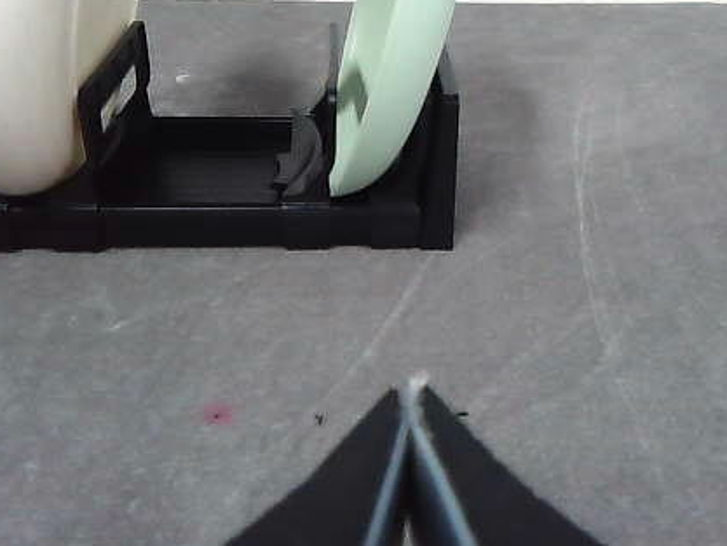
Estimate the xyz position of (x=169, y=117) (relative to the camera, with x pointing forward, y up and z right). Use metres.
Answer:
(0.469, 0.092, -0.113)

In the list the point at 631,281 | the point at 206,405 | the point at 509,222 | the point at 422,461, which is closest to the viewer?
the point at 422,461

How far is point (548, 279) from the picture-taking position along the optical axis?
36.7 centimetres

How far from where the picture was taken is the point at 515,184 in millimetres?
446

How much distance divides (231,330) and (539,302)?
13.7 cm

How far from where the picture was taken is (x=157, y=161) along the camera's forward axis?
457mm

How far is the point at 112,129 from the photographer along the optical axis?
0.404 meters

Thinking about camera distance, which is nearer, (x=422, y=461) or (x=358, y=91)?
(x=422, y=461)

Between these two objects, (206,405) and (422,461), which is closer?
(422,461)

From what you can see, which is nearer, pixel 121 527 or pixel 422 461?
pixel 422 461

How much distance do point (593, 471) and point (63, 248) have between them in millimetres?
266

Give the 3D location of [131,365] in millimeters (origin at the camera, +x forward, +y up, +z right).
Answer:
(323, -37, -93)

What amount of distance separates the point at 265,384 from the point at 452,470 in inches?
8.70

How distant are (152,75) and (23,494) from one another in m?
0.375

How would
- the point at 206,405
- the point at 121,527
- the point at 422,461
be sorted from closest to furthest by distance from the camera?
1. the point at 422,461
2. the point at 121,527
3. the point at 206,405

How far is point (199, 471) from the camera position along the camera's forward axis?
278 mm

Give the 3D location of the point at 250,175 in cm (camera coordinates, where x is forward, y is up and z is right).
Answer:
(44.3, 5.5, -6.3)

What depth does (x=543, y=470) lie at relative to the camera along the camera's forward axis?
10.81 inches

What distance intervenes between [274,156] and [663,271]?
0.740 ft

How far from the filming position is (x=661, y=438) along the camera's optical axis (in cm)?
28.6

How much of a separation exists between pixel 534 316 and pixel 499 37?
37.9cm

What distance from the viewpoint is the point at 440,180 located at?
1.219 feet

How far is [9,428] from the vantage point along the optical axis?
29.6 centimetres
